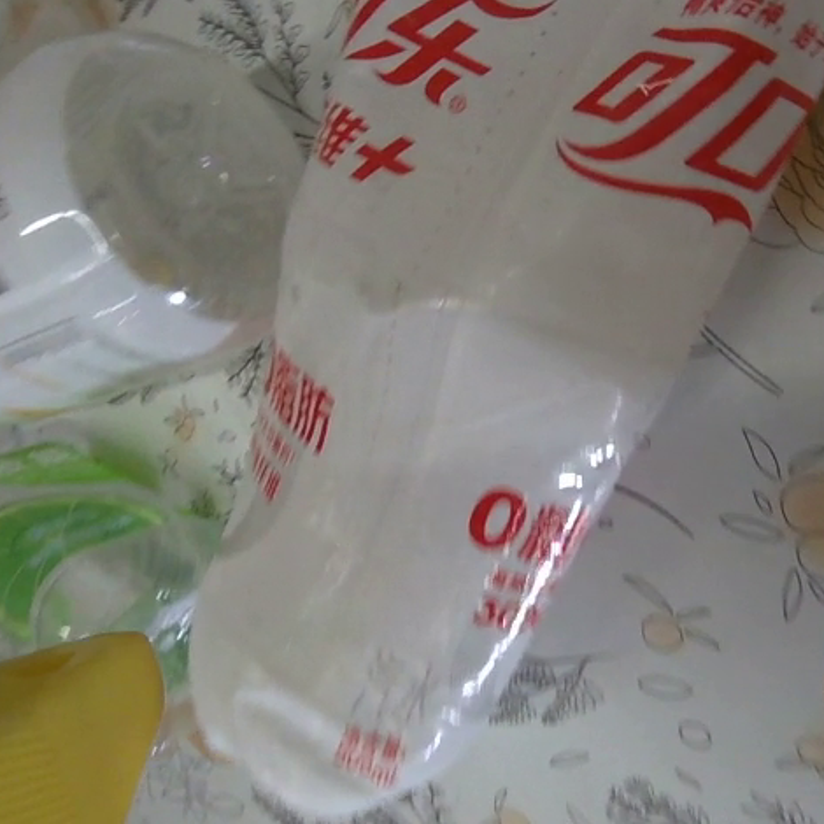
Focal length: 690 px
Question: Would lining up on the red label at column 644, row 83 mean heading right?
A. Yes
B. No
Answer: A

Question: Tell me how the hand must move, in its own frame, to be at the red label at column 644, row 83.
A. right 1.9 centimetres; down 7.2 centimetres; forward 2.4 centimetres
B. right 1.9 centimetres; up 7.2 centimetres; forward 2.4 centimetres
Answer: B

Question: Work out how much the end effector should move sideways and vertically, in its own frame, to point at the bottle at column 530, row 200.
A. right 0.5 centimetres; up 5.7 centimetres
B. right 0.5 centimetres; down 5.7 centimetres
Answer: A

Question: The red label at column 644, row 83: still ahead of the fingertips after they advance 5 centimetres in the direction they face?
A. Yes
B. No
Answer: B

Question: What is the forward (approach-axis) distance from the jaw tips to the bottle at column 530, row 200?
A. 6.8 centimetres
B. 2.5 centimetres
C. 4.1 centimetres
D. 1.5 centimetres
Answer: B

